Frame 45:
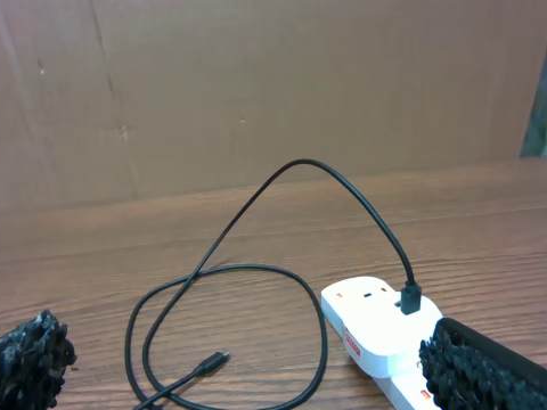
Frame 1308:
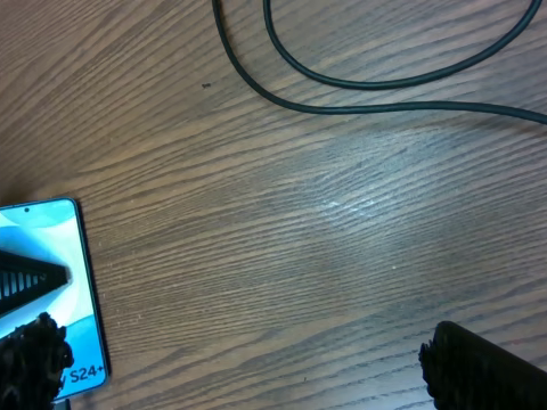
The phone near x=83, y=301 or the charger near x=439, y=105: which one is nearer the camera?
the charger
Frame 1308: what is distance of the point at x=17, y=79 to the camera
I'd say 34.0 cm.
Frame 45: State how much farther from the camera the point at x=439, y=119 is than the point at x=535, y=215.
13.7 cm behind.
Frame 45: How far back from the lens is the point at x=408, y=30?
It's about 56.6 cm away.
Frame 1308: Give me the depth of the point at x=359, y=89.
I'd estimate 24.0 cm.
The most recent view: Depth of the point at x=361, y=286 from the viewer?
About 23.8 cm.
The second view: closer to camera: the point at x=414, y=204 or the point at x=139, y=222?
The point at x=414, y=204.
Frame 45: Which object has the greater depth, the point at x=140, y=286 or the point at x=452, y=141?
The point at x=452, y=141 is more distant.
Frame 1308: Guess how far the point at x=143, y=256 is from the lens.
29.0 cm from the camera.
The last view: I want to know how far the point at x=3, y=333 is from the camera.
The camera is 28.2 cm from the point at x=3, y=333.
